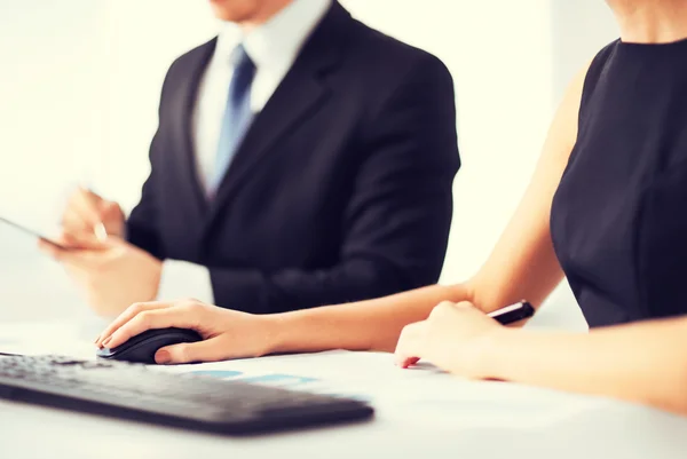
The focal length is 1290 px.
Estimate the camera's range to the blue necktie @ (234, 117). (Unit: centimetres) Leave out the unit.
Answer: 210
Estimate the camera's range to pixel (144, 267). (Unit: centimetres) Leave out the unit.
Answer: 192
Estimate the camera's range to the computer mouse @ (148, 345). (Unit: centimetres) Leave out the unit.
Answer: 127
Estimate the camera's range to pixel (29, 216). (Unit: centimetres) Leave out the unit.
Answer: 236
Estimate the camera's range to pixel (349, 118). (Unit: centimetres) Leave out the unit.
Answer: 197
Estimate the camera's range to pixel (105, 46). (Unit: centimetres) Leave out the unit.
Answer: 267
